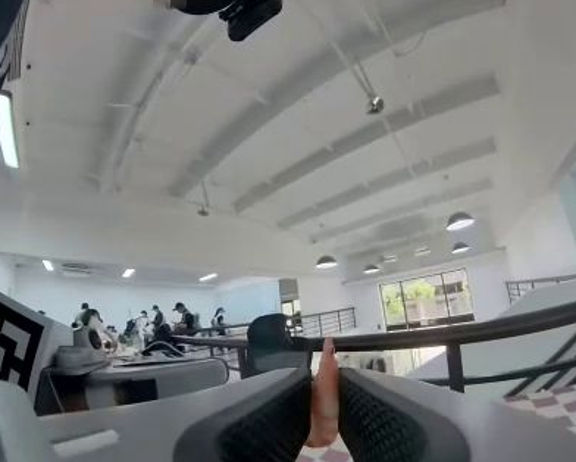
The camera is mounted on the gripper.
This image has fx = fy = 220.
[request] Could you estimate how far the shrimp is from the camera?
[reply] Looking through the camera, the shrimp is about 0.3 feet away.
[request] From where this photo was taken, how far away is pixel (343, 90)?
[reply] The distance from the camera to pixel (343, 90) comes out to 8.2 feet.
[request] Which is at a greater distance from the camera, pixel (191, 108) or pixel (266, 365)?
[reply] In this photo, of pixel (191, 108) and pixel (266, 365), the more distant one is pixel (191, 108).
